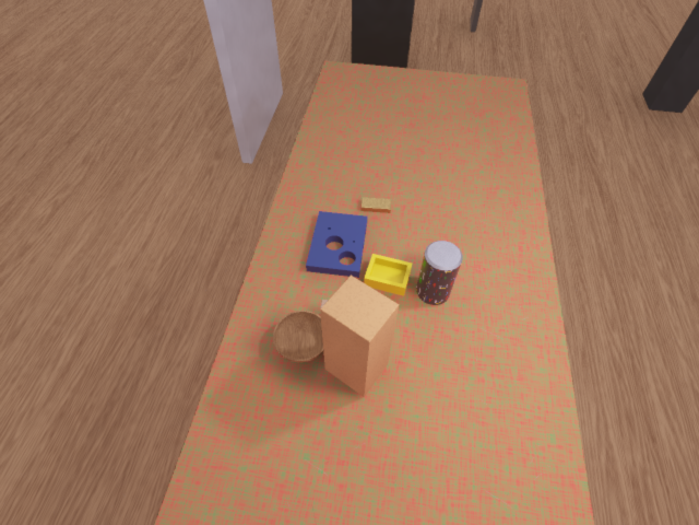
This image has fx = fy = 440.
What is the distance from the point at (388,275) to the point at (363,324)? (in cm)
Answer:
30.1
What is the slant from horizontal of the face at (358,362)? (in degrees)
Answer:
90
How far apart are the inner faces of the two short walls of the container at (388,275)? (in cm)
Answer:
6.6
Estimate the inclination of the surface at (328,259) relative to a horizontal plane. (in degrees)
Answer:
0
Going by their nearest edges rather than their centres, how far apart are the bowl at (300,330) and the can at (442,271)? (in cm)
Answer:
19.0
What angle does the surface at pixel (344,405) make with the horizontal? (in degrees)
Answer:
0
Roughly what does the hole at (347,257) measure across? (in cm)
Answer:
3.5
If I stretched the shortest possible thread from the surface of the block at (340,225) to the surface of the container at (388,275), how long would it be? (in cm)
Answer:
1.5
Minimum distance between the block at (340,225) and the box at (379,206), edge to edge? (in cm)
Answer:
3.1
